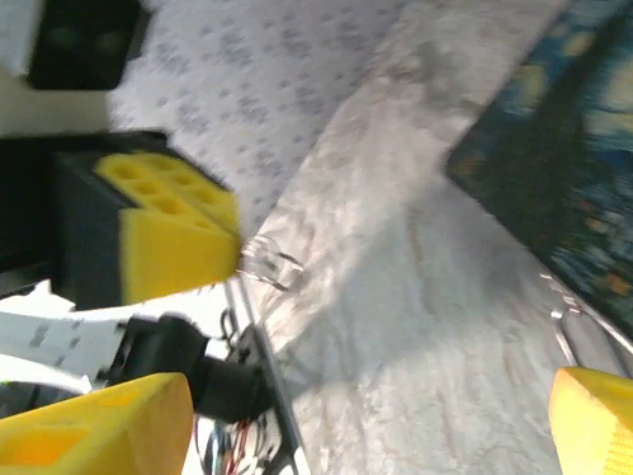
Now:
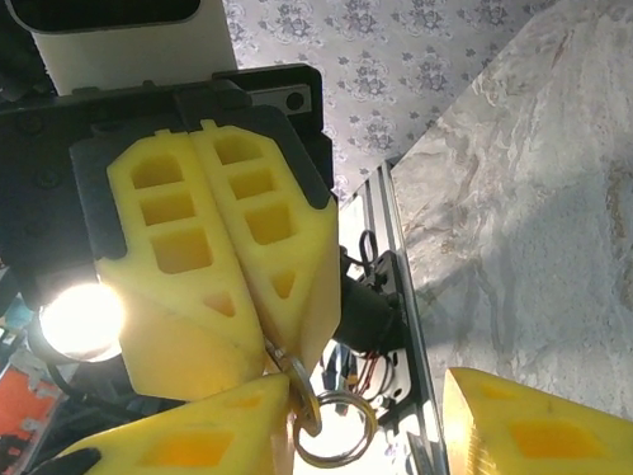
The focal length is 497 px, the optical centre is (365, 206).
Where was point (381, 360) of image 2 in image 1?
[252, 426]
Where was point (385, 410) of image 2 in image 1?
[261, 471]
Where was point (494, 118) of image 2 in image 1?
[322, 190]
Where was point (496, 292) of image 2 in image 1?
[340, 333]
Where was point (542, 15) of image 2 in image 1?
[350, 100]
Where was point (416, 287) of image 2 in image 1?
[277, 351]
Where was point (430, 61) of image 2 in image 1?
[263, 150]
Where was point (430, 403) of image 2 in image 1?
[300, 449]
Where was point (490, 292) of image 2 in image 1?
[335, 335]
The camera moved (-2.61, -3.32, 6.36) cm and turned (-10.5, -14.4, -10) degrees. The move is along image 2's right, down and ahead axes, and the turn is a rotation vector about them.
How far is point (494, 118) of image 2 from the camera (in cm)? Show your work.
Same point in image 1: (322, 190)
Lens distortion: small
Corrected for the turn = (322, 190) rotated by (10.5, 14.4, 10) degrees = (460, 100)
Shift in x = 460 - 494 = -34 px
Pixels from centre = 460 - 365 = 95 px
Depth = (focal length * move right - pixels from centre * move ahead) / shift = (497 * (-2.61) - 95 * 6.36) / (-34) = (-1297.17 - 604.2) / (-34) = -1901.37 / (-34) = 55.9 cm
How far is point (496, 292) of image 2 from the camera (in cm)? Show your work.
Same point in image 1: (340, 333)
Lens distortion: small
Corrected for the turn = (340, 333) rotated by (10.5, 14.4, 10) degrees = (451, 245)
Shift in y = 245 - 292 = -47 px
Pixels from centre = 245 - 206 = 39 px
Depth = (focal length * move down - pixels from centre * move ahead) / shift = (497 * (-3.32) - 39 * 6.36) / (-47) = (-1650.04 - 248.04) / (-47) = -1898.08 / (-47) = 40.4 cm
